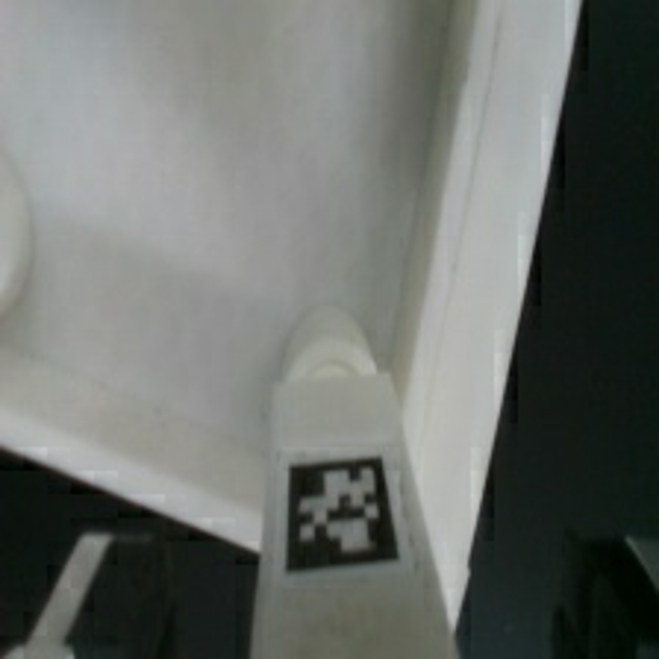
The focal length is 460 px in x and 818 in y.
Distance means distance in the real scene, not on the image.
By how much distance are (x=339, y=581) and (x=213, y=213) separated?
9.3 centimetres

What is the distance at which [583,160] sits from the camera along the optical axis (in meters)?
0.155

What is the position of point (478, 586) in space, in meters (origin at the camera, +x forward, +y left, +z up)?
(0.172, -0.053, -0.055)

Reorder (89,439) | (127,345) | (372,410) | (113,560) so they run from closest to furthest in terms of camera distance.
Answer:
(113,560), (372,410), (89,439), (127,345)

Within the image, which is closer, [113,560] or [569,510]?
[113,560]

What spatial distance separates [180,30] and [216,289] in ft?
0.151

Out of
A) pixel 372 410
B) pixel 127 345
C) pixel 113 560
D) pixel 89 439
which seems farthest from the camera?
pixel 127 345

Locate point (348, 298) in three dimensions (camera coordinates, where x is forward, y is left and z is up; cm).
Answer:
(15.6, -0.5, 0.5)

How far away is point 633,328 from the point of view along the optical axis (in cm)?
16.4

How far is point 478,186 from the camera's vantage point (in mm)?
128

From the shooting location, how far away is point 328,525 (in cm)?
8.7

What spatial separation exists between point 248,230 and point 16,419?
7.2cm

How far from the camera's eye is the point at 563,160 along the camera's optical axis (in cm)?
15.5

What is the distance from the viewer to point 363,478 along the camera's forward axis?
3.72 inches

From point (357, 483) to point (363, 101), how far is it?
0.263ft

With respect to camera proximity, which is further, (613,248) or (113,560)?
(613,248)

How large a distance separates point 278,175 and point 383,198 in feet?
0.114

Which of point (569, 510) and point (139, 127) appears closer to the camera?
point (139, 127)

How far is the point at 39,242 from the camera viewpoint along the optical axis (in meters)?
0.148

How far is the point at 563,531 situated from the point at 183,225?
0.147 m

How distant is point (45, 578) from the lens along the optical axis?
6.42 inches

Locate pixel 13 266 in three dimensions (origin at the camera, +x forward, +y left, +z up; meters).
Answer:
(0.143, 0.098, 0.010)

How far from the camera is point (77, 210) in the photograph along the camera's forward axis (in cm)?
14.8
